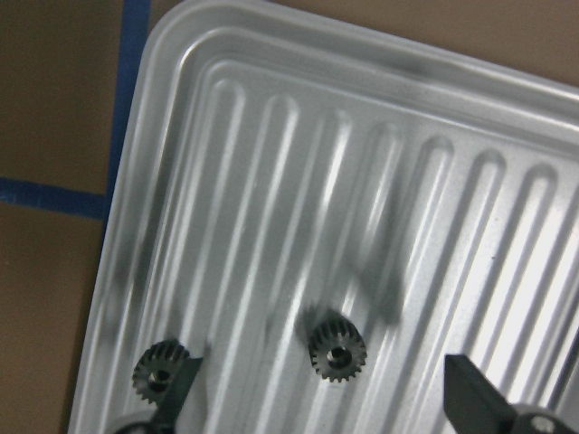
Euclidean distance, fingertips → the ribbed metal tray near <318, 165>? Round it. Reply in plain English.
=> Distance is 3 inches.
Tell me how far into the scene the small black toothed bearing gear near <338, 354> sits, measured from the camera. Round it. Reply in plain English.
=> The small black toothed bearing gear near <338, 354> sits about 6 inches away.
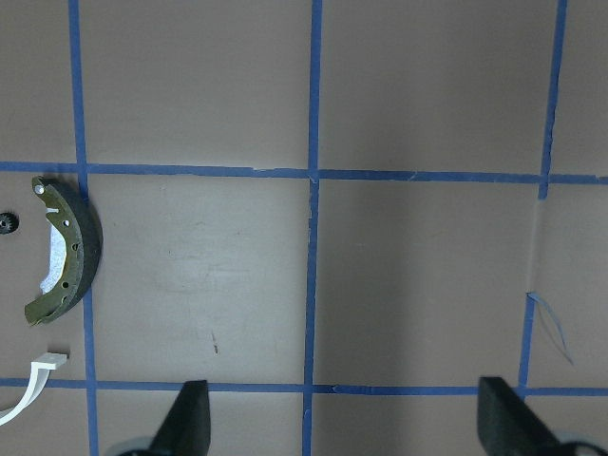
Euclidean distance, fingertips → the small black toothed bearing gear? Round it. Reply in plain English.
=> Distance is 17 inches.
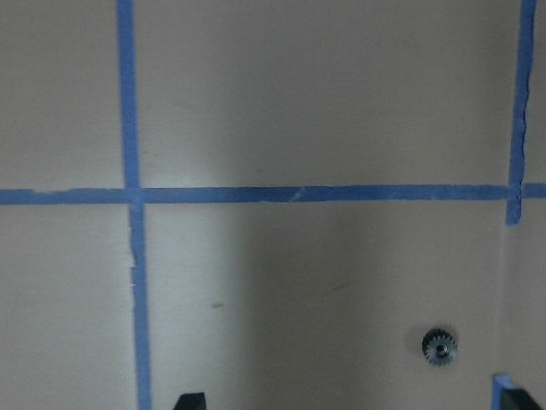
Euclidean distance, fingertips → the small black toothed bearing gear? Round it. Reply in plain English.
=> Distance is 5 inches.
